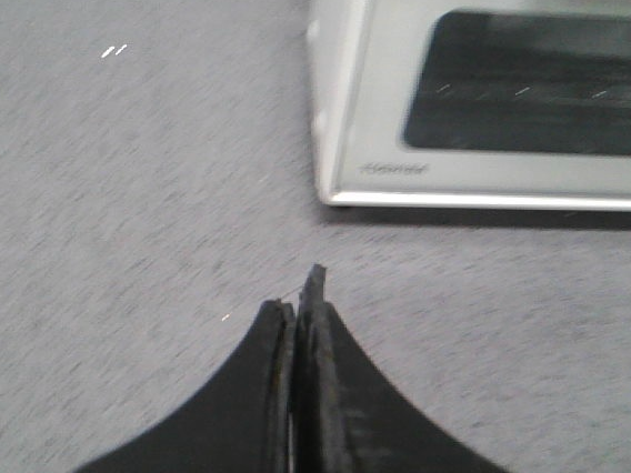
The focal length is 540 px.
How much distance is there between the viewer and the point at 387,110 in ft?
1.008

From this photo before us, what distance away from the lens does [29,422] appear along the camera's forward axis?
0.271 m

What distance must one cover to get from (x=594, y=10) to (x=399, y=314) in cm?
18.9

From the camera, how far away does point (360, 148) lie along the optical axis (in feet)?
1.079

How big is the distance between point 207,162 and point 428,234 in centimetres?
17.2

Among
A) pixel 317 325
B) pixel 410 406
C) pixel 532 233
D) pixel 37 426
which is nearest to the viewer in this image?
pixel 410 406

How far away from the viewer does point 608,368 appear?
1.046 ft

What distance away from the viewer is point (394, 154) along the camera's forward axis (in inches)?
13.06

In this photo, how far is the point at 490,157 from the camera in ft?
1.100

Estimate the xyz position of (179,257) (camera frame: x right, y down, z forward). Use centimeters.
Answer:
(-8.7, 1.3, 34.8)

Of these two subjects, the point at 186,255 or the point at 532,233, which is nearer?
the point at 186,255

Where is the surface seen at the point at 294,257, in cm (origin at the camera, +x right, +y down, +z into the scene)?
(-1.3, 1.3, 35.5)

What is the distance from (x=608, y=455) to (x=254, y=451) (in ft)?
0.930

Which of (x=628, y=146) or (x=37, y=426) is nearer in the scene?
(x=37, y=426)

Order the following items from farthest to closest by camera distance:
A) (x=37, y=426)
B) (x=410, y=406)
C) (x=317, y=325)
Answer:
(x=37, y=426)
(x=317, y=325)
(x=410, y=406)

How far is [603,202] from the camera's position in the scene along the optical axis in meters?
0.354

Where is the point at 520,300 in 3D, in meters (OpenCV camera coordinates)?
(0.128, 0.040, 0.347)

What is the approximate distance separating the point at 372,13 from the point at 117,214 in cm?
21.4

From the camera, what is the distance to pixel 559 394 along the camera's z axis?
305mm

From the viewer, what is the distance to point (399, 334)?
12.66 inches

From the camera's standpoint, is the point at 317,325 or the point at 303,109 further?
the point at 303,109

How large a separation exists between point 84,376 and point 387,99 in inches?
8.69

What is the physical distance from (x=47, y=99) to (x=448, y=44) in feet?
1.102
